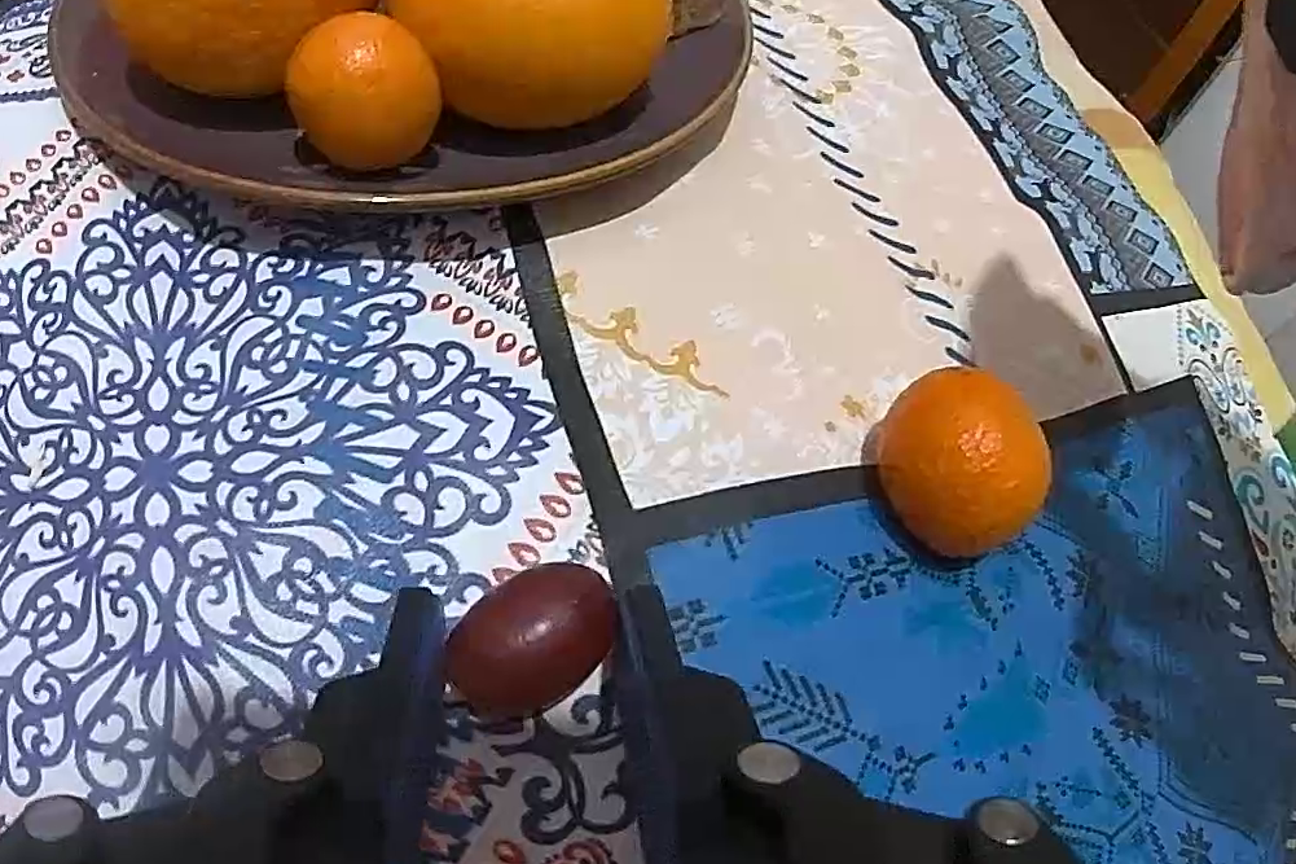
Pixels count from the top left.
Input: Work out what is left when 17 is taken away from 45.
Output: 28
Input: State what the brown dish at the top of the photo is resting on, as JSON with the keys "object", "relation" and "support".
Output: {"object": "brown dish", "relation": "on", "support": "patterned tablecloth"}
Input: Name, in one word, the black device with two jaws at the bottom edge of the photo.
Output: Gripper
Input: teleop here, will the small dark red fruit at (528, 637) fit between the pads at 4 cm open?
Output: Yes.
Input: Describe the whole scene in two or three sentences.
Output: A black gripper reaches in from the bottom of the view, with a smooth, dark red oval item between its jaws. Orange fruits sit on a brown plate and on a colourful patchwork-patterned tablecloth. Part of a person's bare skin shows at the right edge.
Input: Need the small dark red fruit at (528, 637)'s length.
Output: About 2.9 cm, I think.
